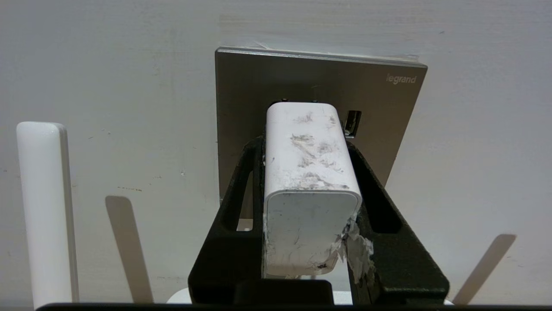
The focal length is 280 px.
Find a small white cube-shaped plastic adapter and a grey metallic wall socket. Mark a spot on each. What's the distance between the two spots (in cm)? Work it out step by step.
Small white cube-shaped plastic adapter: pixel (308, 172), depth ≈ 9.1 cm
Grey metallic wall socket: pixel (388, 112), depth ≈ 12.9 cm
Gap in the image plane ≈ 4.9 cm
Depth gap = 12.9 - 9.1 = 3.8 cm
Straight-line distance = sqrt(gap in the image plane^2 + depth gap^2) = sqrt(4.9^2 + 3.8^2) = 6.2 cm
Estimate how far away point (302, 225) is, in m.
0.096
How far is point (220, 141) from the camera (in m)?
0.136
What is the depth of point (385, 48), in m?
0.123
